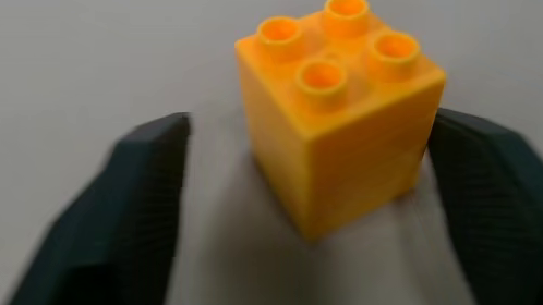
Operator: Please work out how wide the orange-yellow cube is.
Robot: 43 mm
